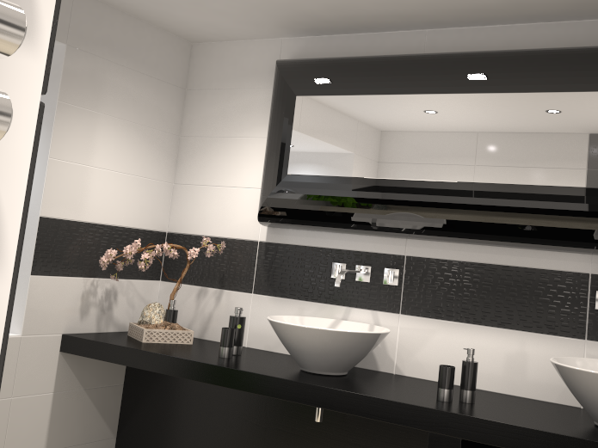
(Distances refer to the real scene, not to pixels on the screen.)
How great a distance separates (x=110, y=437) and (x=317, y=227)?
160cm

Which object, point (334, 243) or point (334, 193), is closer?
point (334, 193)

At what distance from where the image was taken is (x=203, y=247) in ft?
13.6

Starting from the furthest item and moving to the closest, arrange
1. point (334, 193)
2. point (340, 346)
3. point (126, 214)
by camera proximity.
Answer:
point (126, 214), point (334, 193), point (340, 346)

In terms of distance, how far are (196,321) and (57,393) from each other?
2.60 ft

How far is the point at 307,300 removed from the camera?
391 cm

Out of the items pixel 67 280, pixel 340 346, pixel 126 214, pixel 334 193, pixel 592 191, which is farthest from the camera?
pixel 126 214

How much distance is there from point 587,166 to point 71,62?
96.9 inches

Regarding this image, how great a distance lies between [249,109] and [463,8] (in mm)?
1391

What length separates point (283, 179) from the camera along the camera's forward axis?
3.76 m

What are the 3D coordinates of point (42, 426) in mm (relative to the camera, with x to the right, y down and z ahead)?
(-1227, 969, 3817)

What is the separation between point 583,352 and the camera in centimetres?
319

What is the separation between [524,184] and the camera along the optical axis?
3119 mm

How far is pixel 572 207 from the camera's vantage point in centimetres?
302

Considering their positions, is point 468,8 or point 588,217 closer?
point 588,217

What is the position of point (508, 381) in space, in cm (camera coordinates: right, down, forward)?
(91, 69, 335)

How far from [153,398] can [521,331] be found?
77.2 inches

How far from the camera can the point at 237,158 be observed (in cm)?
423

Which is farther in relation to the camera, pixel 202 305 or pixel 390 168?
pixel 202 305

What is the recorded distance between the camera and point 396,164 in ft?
11.3

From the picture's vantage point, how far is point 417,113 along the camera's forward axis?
3.40 m

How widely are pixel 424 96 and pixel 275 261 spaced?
122 centimetres

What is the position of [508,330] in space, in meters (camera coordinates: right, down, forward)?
(0.92, 0.47, 3.37)
